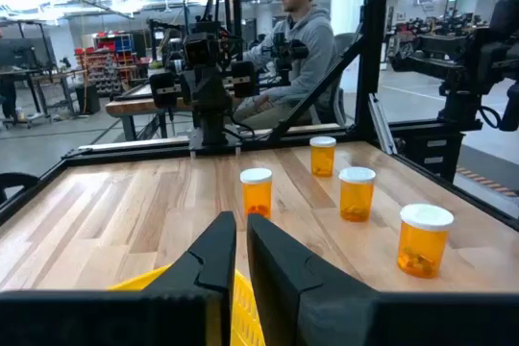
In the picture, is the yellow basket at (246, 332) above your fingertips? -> no
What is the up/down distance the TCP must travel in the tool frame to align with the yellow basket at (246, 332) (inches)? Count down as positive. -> 6.0
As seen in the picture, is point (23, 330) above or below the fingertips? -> below
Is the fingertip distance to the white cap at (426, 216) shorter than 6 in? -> no
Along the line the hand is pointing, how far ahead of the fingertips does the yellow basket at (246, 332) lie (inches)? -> 4.0
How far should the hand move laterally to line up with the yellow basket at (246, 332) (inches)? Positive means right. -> 0.6
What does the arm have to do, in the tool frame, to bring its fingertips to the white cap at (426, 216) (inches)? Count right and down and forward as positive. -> 8.1, 3.6, 7.4
